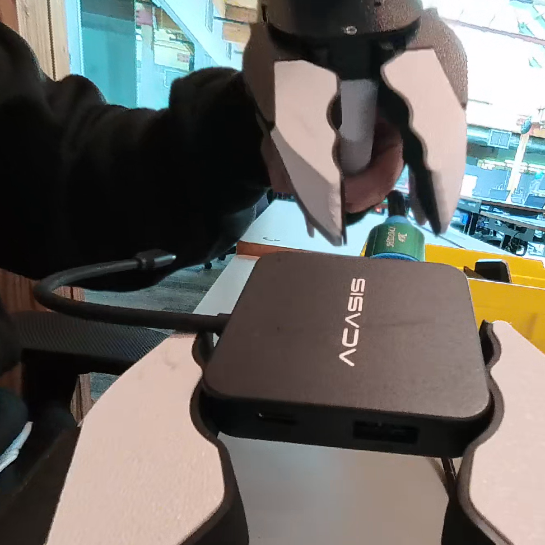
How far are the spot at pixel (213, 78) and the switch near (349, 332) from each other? 0.297 m
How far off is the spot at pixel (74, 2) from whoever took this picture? 4.970 m
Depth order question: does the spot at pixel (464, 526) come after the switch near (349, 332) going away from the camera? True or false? false
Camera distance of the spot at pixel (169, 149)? 0.372 m
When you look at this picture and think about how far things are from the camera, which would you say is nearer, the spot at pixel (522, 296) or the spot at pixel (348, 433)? the spot at pixel (348, 433)
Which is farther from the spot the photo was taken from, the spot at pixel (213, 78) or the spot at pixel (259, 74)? the spot at pixel (213, 78)
